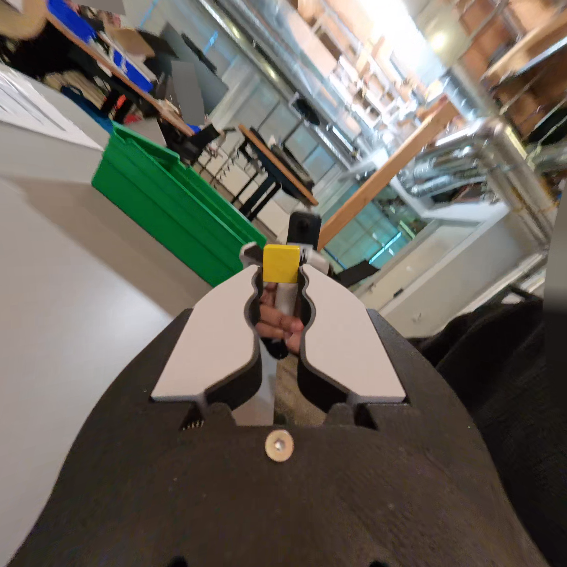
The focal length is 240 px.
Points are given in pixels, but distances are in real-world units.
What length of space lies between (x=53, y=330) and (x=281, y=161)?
1756 millimetres

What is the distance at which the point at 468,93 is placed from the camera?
209.7 cm

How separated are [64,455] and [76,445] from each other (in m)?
0.133

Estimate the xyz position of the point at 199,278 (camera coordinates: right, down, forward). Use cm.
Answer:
(-14.6, -0.8, 41.2)

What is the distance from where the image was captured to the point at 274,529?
0.039m

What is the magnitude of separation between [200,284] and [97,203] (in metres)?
0.189

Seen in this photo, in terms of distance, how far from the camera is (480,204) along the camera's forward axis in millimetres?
3131

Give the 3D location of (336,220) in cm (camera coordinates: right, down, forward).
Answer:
(64.6, -77.6, 291.5)

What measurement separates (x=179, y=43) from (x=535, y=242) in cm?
694.7

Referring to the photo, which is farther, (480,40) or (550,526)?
(480,40)

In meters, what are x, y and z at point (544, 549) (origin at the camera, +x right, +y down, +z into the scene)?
(0.184, 0.187, 0.167)

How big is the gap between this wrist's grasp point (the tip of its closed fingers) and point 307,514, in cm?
11.4

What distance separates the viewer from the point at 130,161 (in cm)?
36.2

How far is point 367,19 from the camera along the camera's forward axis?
300.6 centimetres

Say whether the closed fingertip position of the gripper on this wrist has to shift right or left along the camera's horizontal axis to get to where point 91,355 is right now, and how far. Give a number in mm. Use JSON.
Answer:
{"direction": "left", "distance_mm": 153}

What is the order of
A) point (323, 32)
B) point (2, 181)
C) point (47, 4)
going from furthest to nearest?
point (323, 32)
point (47, 4)
point (2, 181)

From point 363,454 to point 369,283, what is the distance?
14.135 ft

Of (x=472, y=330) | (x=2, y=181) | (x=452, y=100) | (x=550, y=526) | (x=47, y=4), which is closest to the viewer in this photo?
(x=550, y=526)

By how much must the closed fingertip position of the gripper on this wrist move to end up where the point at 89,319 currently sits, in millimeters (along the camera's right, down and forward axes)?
(-172, 42, 67)

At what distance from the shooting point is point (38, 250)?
22.6cm

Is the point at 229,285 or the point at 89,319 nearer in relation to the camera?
the point at 229,285

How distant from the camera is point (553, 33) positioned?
1736mm

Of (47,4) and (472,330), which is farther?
(47,4)

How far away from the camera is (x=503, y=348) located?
0.312 metres

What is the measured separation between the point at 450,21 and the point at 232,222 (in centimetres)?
280.0

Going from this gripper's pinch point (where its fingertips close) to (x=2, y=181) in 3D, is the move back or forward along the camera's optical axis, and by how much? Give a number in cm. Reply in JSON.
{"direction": "forward", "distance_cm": 11.2}

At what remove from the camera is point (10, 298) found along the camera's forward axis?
17.8 centimetres
